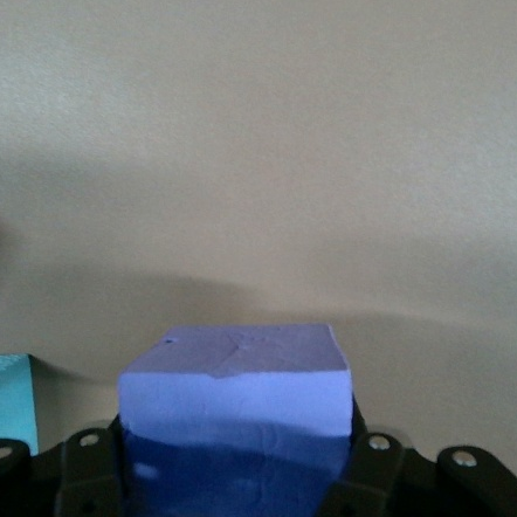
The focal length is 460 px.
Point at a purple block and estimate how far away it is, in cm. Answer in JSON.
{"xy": [236, 412], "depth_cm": 11.3}
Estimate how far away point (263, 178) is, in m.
0.235
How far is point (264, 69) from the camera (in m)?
0.227
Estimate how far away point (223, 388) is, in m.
0.112
